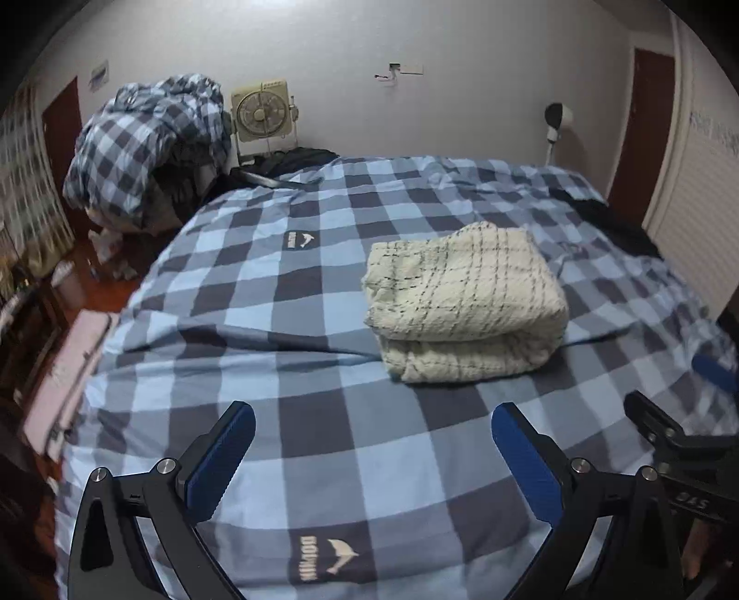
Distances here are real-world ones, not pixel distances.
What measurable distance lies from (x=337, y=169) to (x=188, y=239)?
0.510m

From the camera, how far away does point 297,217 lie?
64.2 cm

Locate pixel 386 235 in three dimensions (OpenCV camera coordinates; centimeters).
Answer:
(2.5, -17.4, 57.2)

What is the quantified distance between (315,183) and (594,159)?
9.281 ft

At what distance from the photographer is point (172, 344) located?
370 millimetres

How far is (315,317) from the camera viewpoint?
0.412 metres

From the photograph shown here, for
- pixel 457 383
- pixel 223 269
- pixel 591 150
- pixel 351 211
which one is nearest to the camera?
pixel 457 383

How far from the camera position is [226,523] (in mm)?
210

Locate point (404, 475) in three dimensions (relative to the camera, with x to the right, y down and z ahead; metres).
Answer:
(0.030, 0.160, 0.261)

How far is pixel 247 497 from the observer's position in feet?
0.772

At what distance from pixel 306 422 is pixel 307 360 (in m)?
0.085

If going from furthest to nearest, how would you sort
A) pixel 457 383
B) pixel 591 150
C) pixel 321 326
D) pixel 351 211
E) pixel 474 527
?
pixel 591 150
pixel 351 211
pixel 321 326
pixel 457 383
pixel 474 527

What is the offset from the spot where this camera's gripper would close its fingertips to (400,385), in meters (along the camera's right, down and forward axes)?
(0.031, 0.044, 0.207)

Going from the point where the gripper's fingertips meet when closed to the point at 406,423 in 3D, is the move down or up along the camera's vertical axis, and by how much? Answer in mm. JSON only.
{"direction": "down", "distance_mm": 81}

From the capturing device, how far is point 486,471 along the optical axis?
258 millimetres

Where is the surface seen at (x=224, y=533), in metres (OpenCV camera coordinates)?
(-0.156, 0.222, 0.202)

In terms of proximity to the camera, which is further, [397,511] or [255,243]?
[255,243]

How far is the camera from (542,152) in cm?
185.5

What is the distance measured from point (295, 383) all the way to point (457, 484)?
0.221 meters

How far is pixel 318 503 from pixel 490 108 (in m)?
2.464

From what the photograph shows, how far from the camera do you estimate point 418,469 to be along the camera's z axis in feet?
0.868

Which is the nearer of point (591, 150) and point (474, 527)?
point (474, 527)

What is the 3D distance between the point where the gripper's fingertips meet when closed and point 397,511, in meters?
0.187

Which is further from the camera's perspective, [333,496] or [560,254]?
[560,254]

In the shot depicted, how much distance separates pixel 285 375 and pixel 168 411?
0.583ft

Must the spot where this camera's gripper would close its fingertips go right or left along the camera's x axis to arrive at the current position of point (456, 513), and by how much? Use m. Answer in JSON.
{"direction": "right", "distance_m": 0.082}

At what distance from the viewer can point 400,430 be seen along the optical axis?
0.973ft
